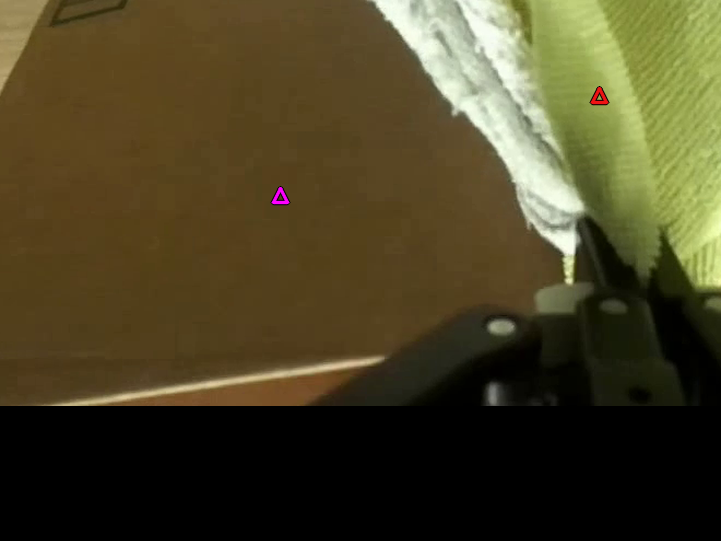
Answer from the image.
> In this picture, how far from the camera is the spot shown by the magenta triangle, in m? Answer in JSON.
{"estimate_m": 0.242}
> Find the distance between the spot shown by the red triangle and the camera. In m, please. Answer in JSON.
{"estimate_m": 0.147}
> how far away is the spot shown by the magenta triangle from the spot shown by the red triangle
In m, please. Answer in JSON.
{"estimate_m": 0.118}
